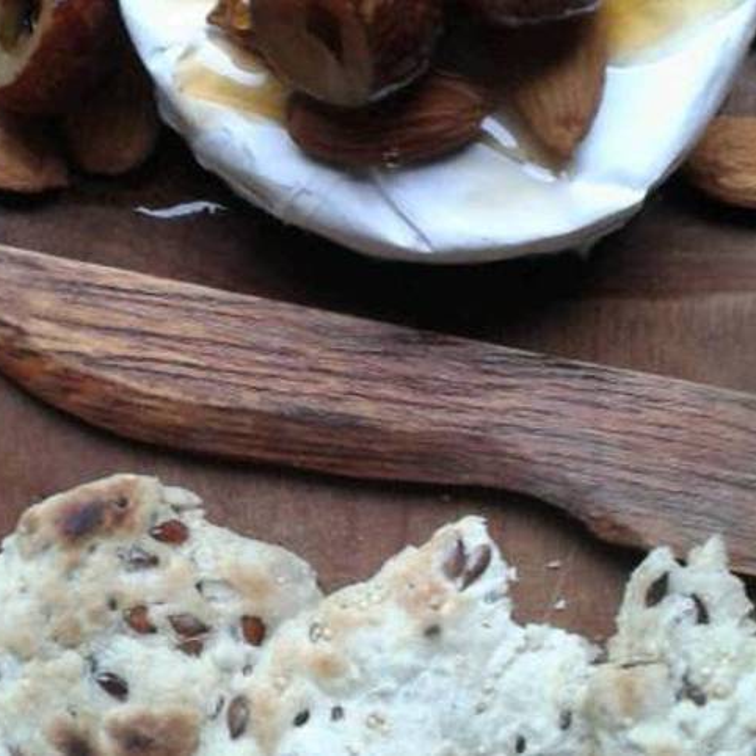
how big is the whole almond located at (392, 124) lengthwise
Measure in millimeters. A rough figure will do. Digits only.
24
